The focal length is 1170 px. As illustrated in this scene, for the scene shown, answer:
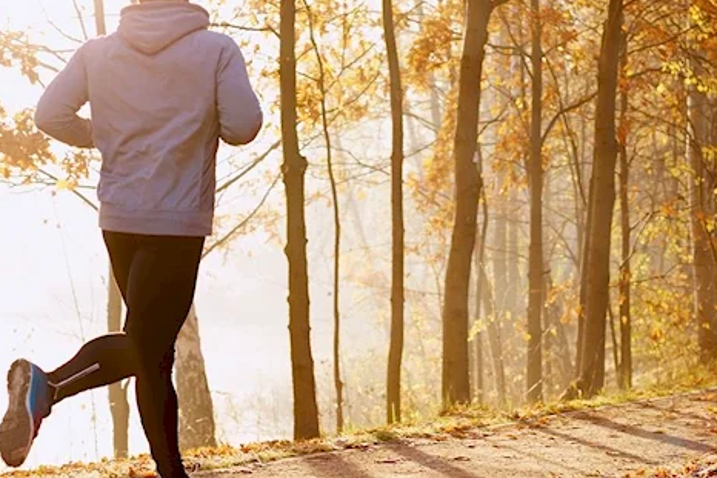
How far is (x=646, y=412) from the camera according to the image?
9772 mm

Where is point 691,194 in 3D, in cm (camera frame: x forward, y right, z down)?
(1958, 561, -75)

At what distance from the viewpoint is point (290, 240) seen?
885cm

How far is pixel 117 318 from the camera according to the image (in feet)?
57.0

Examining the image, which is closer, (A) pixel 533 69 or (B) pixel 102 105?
(B) pixel 102 105

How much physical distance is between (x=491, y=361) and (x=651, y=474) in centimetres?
2504

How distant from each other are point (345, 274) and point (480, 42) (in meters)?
22.3

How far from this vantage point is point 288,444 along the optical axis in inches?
309

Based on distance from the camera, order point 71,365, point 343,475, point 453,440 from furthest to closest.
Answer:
point 453,440, point 343,475, point 71,365

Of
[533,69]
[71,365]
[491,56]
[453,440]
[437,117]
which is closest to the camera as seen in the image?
[71,365]

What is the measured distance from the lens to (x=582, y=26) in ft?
58.8

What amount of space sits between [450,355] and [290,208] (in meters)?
3.38

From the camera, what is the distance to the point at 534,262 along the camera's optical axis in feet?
61.1

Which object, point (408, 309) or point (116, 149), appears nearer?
point (116, 149)

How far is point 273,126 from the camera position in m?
16.8

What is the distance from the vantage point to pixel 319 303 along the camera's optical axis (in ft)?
234

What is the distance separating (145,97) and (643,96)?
1660cm

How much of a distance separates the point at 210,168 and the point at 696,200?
608 inches

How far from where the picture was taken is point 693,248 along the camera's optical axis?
59.9 ft

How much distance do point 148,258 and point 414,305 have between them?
87.7ft

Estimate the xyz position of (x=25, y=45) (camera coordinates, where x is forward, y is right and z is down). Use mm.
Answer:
(12819, -3617, -2108)

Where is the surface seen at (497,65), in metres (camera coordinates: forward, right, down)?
(22.03, 2.63, -3.28)

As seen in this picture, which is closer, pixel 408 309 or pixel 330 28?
pixel 330 28
